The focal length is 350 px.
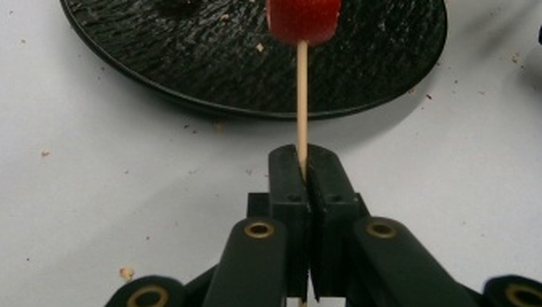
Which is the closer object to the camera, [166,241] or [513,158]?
[166,241]

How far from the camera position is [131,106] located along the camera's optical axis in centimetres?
15.8

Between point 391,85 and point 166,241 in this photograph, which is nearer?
point 166,241

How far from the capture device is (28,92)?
0.154 m

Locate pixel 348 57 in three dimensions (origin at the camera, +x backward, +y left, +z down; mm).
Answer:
(-179, -39, -49)

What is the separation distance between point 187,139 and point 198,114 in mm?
14

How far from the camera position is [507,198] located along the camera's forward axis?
0.163 meters

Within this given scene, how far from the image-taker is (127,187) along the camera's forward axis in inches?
5.44

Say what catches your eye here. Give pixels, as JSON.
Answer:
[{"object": "thin wooden skewer", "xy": [301, 98]}]

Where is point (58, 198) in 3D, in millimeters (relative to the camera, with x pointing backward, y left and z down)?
(-131, 81, 17)

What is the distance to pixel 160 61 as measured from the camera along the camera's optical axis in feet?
0.493

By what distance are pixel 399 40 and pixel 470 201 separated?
89mm

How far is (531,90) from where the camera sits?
8.13 inches

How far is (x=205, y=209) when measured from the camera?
138mm

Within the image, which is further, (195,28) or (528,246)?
(195,28)

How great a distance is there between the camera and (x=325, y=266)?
0.253ft

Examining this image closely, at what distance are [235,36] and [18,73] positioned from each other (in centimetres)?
10.4

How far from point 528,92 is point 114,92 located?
228 mm
